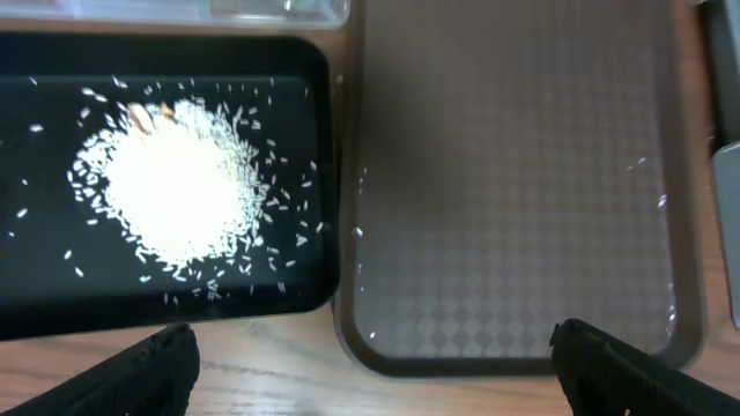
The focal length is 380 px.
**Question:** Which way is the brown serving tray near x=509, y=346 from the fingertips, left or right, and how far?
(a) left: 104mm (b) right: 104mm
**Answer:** (b) right: 104mm

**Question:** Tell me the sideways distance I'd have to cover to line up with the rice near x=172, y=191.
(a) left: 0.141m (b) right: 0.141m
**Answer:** (a) left: 0.141m

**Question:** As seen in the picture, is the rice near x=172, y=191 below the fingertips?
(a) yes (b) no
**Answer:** (b) no

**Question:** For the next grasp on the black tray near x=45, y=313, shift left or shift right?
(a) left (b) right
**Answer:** (a) left

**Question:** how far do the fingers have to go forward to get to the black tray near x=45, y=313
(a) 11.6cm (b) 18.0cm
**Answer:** (a) 11.6cm

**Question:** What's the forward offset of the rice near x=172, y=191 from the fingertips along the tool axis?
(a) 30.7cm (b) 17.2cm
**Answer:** (b) 17.2cm

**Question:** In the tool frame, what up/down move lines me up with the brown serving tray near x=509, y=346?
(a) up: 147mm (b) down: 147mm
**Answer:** (b) down: 147mm

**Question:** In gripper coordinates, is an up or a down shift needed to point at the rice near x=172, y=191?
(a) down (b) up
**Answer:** (a) down

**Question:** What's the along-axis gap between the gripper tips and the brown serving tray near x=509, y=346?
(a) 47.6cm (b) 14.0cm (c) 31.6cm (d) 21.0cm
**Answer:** (b) 14.0cm

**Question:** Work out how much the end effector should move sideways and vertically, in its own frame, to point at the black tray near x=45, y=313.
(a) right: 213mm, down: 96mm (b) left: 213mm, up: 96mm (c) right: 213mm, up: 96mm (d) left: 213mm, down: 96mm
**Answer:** (d) left: 213mm, down: 96mm

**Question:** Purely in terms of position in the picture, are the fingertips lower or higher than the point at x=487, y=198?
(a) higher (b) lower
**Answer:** (b) lower

